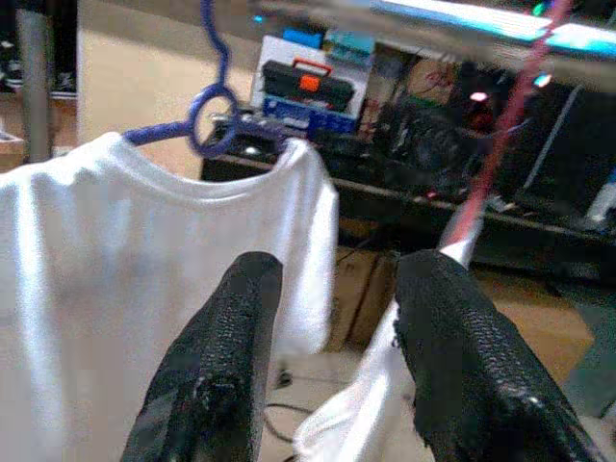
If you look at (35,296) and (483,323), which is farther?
(35,296)

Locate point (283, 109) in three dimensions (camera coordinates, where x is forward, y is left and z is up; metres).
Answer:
(1.167, 0.075, 0.354)

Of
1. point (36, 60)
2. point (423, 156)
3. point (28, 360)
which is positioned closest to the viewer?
point (28, 360)

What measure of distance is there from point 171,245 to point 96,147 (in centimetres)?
8.7

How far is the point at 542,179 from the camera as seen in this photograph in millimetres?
874

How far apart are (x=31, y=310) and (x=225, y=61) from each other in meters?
0.23

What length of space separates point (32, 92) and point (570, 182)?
99.9 centimetres

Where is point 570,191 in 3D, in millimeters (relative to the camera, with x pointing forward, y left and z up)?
(891, -598, 84)

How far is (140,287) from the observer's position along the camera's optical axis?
0.28m

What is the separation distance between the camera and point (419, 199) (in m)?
0.80

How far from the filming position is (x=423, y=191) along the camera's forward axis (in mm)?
849

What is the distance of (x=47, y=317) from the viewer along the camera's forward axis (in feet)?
0.72

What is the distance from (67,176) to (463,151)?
0.94 m

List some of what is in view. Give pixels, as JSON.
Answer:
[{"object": "red hanger", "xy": [505, 130]}]

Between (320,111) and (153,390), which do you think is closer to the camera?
(153,390)

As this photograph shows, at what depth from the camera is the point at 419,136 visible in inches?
40.21

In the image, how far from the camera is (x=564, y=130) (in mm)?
837

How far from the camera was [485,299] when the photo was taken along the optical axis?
75mm
